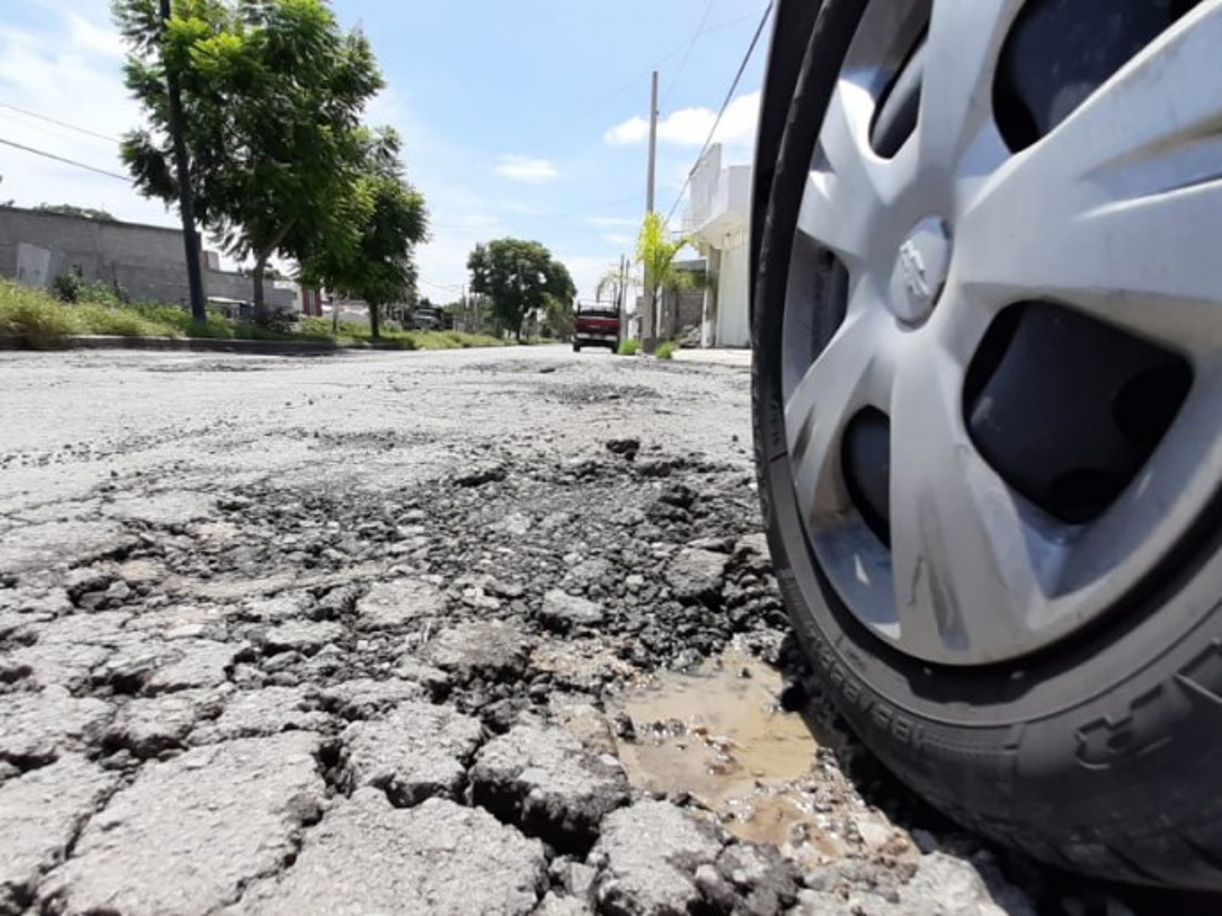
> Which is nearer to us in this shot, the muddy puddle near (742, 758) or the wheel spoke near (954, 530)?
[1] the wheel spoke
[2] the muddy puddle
1
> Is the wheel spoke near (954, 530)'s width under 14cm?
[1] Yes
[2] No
1
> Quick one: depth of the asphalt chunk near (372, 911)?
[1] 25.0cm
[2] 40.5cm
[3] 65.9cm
2
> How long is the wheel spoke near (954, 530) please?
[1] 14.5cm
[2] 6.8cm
1
